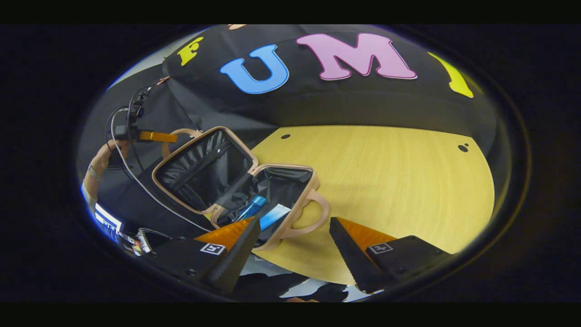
1. Which has the larger distance to the camera, the surface at (231, 250) or the pale blue product near (274, 215)?
Out of the surface at (231, 250) and the pale blue product near (274, 215), the one further from the camera is the pale blue product near (274, 215).
2. Say which is nearer to the lens: the surface at (308, 147) or the yellow wooden table near (386, 172).
Of the yellow wooden table near (386, 172) and the surface at (308, 147), the one nearer the lens is the yellow wooden table near (386, 172).
3. How far from the camera would you say the blue tube near (254, 206) is? A rough figure will do.
Relative to the camera, the blue tube near (254, 206) sits at a depth of 16 inches.
4. What's the spatial distance between the surface at (295, 171) and the yellow wooden table near (386, 172)? A rough figure will do.
A string stretched from the surface at (295, 171) to the yellow wooden table near (386, 172) would measure 11 inches.
5. Work out how far the surface at (295, 171) is from the camera's viewpoint. A rough figure will do.
The surface at (295, 171) appears at a camera distance of 17 inches.
6. How far apart, point to point, are the blue tube near (254, 206) and the surface at (387, 120)? A rough figure will do.
The real-world distance between the blue tube near (254, 206) and the surface at (387, 120) is approximately 27 inches.
7. whether the surface at (355, 219) is farther from the viewer than the surface at (305, 222)
Yes or no?
No
